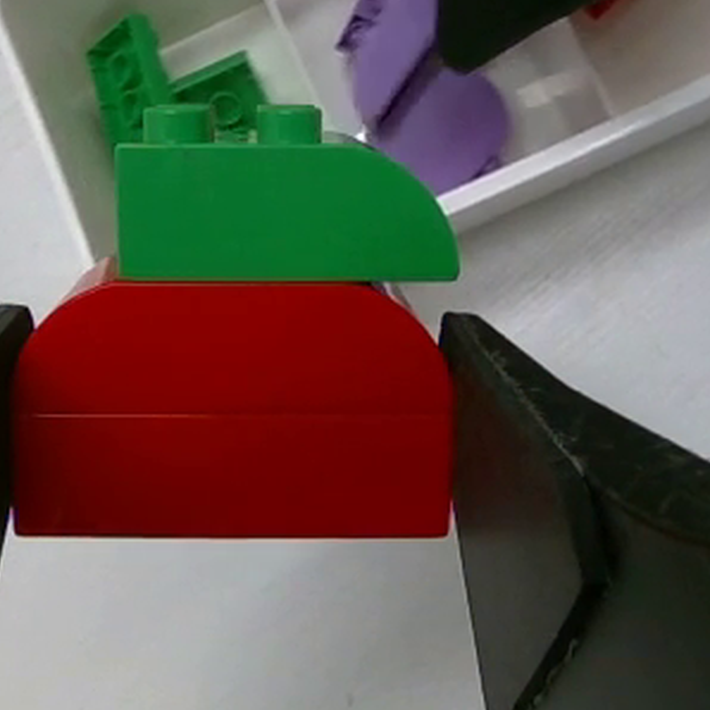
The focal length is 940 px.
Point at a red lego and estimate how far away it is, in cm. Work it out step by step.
Location: (182, 408)
Edges: (232, 284), (232, 537)
Span in the image = 537 - 284 = 253 px
True span ~ 3.7 cm
Distance from the camera = focal length * true span / span in the image = 940 * 3.7 / 253 = 13.7 cm
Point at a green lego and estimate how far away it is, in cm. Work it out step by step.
Location: (299, 206)
Edges: (117, 192), (427, 192)
Span in the image = 427 - 117 = 310 px
True span ~ 4.3 cm
Distance from the camera = focal length * true span / span in the image = 940 * 4.3 / 310 = 13.0 cm
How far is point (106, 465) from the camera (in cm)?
13.4
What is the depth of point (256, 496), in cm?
13.5
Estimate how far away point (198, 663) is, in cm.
36.1
